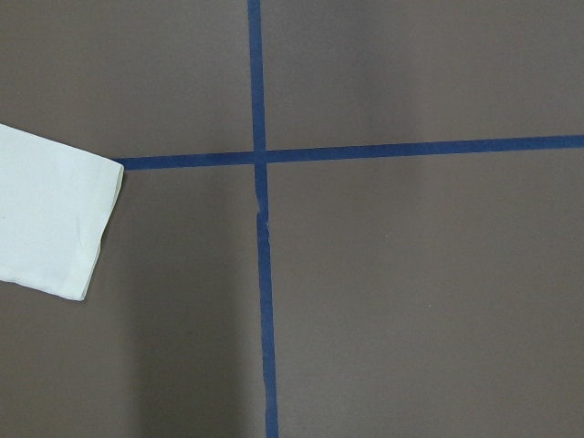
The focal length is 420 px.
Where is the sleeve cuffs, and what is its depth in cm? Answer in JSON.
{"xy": [50, 219], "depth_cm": 34.4}
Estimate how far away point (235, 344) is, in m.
0.34
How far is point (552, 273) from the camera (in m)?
0.34
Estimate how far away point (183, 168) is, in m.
0.34
